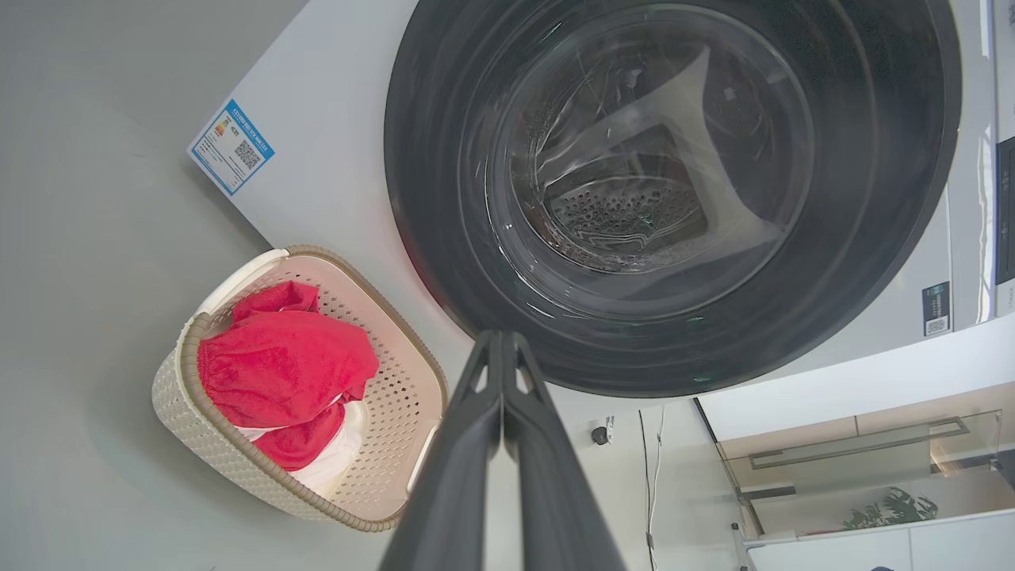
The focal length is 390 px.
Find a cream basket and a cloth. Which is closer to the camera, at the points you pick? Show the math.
Cream basket: at (407, 389), depth ≈ 51.1 cm
Cloth: at (290, 363), depth ≈ 36.1 cm
Depths: 36.1 < 51.1
Closer to the camera: cloth
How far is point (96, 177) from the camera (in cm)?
34.8
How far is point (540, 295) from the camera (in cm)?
44.3
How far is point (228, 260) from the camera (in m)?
0.44
